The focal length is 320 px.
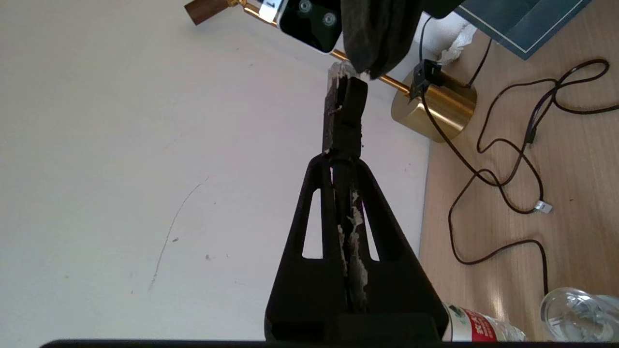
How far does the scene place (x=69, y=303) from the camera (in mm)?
368

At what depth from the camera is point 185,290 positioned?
0.414m

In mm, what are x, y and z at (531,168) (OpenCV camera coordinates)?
(280, -12, 393)

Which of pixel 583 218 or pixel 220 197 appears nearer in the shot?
pixel 583 218

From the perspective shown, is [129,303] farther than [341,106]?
Yes

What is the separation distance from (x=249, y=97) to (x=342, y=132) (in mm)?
469

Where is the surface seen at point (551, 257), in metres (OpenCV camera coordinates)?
(0.268, 0.088, 0.345)

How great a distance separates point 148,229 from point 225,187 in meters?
0.120

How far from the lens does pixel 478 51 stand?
2.006 feet

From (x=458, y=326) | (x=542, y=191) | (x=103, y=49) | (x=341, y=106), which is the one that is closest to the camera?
(x=341, y=106)

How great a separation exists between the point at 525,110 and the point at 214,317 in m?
0.526

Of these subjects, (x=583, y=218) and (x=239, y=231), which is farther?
(x=239, y=231)

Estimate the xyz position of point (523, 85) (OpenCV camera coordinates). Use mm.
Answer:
(326, -142, 475)

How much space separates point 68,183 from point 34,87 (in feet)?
0.505

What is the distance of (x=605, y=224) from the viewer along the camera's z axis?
31.1 centimetres

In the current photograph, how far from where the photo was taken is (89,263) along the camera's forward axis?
389 millimetres

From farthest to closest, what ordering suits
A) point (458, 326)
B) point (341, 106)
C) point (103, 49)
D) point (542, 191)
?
1. point (103, 49)
2. point (542, 191)
3. point (458, 326)
4. point (341, 106)

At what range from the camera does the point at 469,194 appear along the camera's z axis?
49.6cm

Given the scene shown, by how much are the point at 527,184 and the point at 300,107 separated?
37.4 centimetres

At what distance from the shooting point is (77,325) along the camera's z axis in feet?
1.191

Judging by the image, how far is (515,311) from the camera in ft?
1.179

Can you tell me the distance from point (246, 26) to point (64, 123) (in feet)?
1.146

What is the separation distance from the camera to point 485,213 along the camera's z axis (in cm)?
45.1
